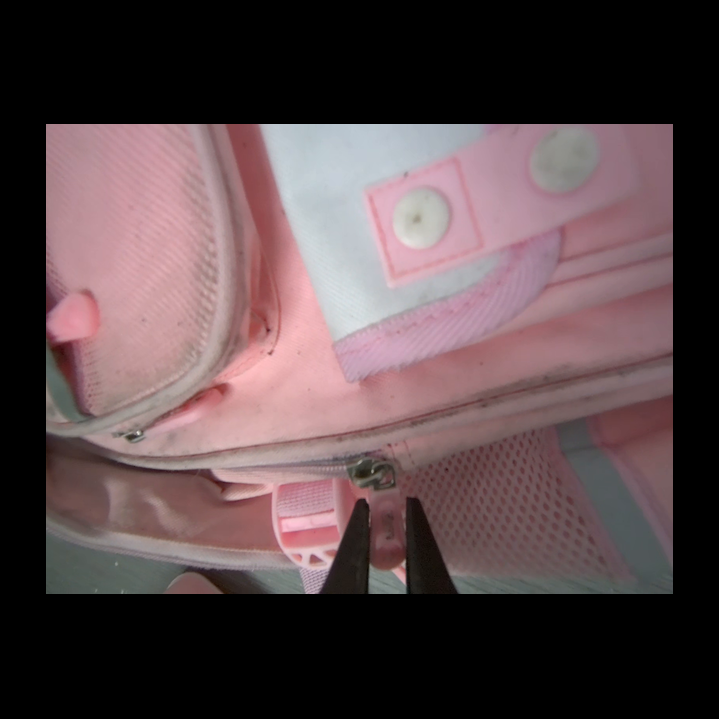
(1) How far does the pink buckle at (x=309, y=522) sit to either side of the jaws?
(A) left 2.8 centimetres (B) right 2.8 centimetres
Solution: A
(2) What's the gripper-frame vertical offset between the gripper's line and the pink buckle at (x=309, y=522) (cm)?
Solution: Down 0.5 centimetres.
